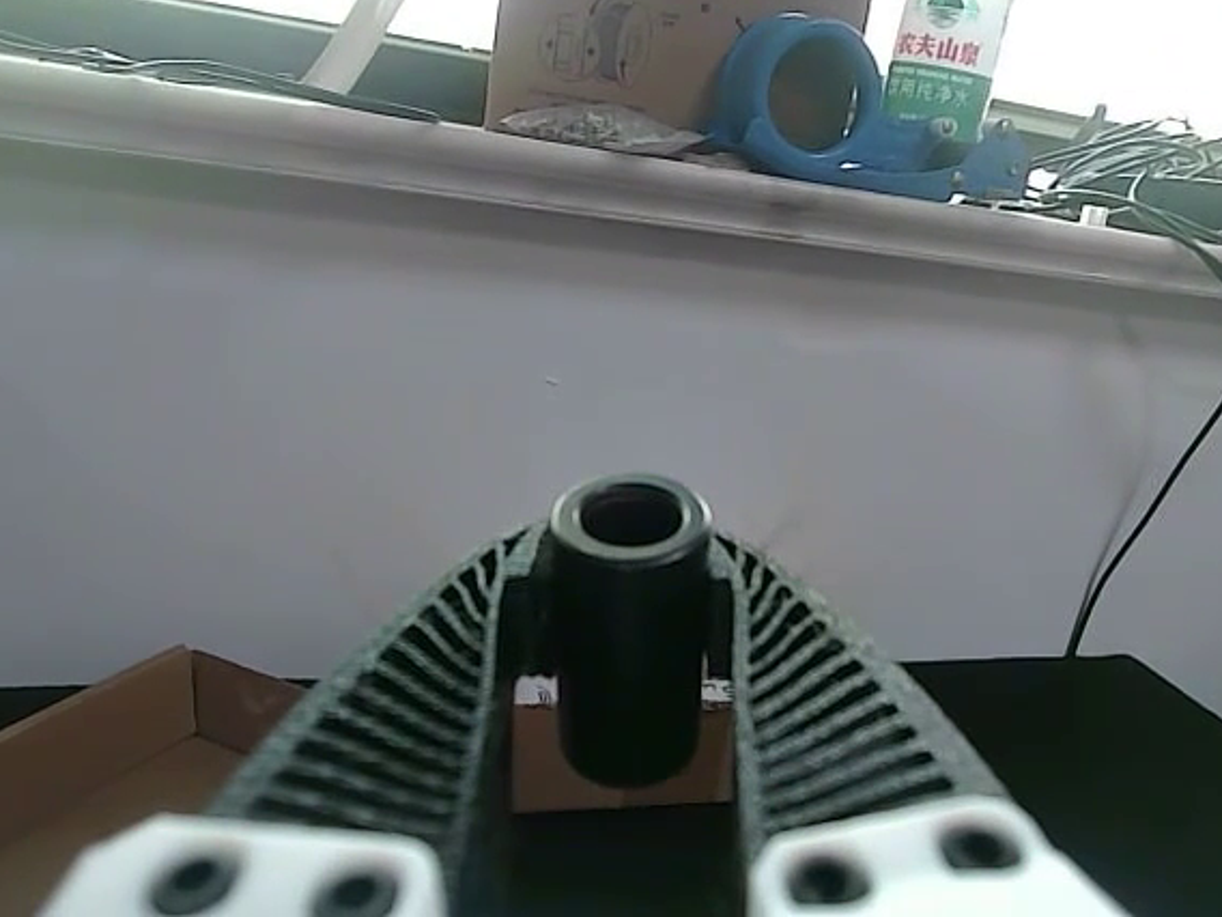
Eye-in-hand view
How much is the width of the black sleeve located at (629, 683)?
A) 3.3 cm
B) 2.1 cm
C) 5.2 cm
B
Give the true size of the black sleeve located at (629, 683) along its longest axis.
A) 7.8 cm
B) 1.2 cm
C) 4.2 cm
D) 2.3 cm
C
